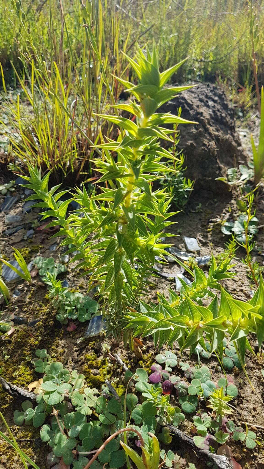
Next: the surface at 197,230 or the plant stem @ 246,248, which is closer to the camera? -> plant stem @ 246,248
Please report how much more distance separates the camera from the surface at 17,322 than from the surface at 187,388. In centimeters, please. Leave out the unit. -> 7
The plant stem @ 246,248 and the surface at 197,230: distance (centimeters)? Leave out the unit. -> 19
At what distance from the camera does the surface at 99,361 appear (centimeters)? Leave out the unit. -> 41
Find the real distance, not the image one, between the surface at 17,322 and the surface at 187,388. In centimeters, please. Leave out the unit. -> 26
